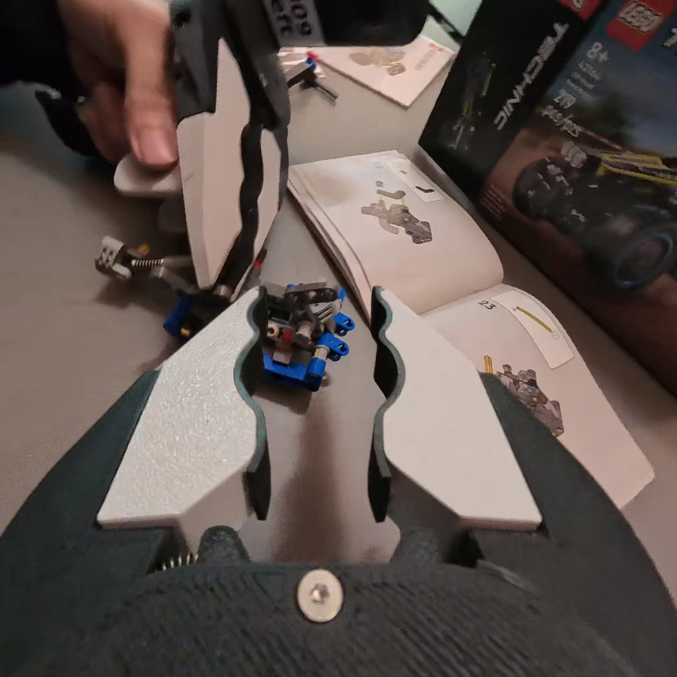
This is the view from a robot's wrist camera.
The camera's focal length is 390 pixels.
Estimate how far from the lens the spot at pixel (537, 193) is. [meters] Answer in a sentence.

The spot at pixel (537, 193) has a depth from the camera of 0.251 meters.

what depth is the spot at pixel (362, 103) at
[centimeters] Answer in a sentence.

From the viewpoint of this photo, the spot at pixel (362, 103) is 32.4 centimeters away.

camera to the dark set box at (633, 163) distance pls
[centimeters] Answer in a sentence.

The camera sees the dark set box at (633, 163) at a depth of 20.7 centimeters.

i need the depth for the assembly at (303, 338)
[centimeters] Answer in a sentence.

From where the picture was taken, the assembly at (303, 338) is about 16.5 centimeters away.

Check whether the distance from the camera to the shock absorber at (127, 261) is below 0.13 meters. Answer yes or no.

no

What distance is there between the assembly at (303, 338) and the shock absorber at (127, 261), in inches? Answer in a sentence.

The distance of the assembly at (303, 338) from the shock absorber at (127, 261) is about 3.6 inches.

